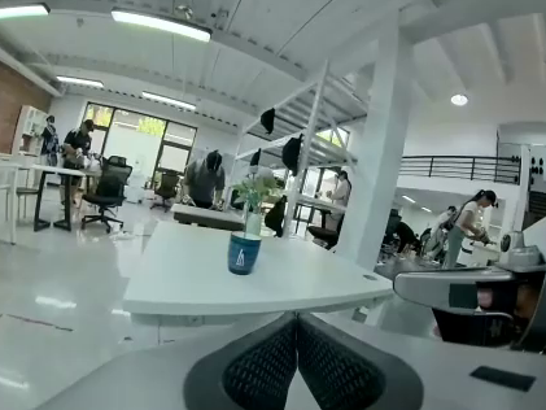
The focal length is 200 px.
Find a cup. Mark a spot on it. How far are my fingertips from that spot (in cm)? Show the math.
Where the fingertips would meet: pixel (308, 307), depth ≈ 11.0 cm
Cup: pixel (244, 247), depth ≈ 46.6 cm
Ahead = object depth − fingertip depth = 46.6 − 11.0 = 35.6 cm
Right of the fingertips ≈ -12.9 cm
Down from the fingertips ≈ 1.9 cm
Total distance = √(ahead² + right² + down²) = √(35.6² + (-12.9)² + 1.9²) = 37.9 cm
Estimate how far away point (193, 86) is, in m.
3.767
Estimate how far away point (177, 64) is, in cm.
295.0
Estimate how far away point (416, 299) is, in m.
0.152
